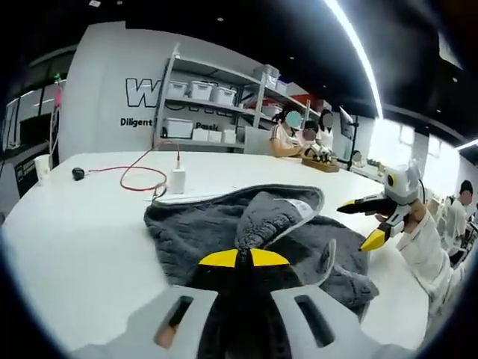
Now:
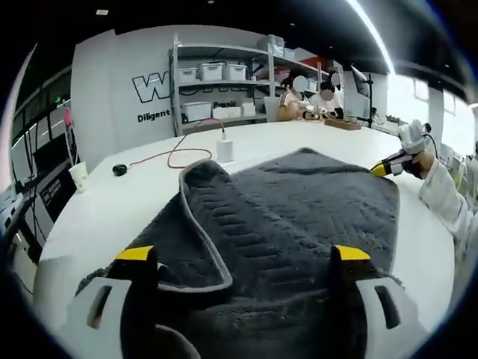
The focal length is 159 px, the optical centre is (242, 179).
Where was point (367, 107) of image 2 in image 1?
[348, 149]
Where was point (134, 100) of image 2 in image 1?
[121, 101]
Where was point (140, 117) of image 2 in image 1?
[123, 120]
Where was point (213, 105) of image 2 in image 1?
[195, 125]
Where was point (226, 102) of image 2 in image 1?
[209, 124]
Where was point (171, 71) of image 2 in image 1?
[163, 81]
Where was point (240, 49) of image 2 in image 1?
[234, 74]
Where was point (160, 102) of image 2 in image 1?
[146, 110]
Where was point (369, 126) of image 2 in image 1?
[347, 168]
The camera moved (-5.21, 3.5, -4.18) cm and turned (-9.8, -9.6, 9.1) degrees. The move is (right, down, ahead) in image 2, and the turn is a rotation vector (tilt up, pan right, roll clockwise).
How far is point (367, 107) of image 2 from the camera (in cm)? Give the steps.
Same point in image 1: (348, 149)
Lens distortion: too large to triangulate
Estimated depth ≈ 140.6 cm
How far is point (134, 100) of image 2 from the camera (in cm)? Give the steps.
Same point in image 1: (121, 101)
Lens distortion: too large to triangulate
Estimated depth ≈ 172.9 cm
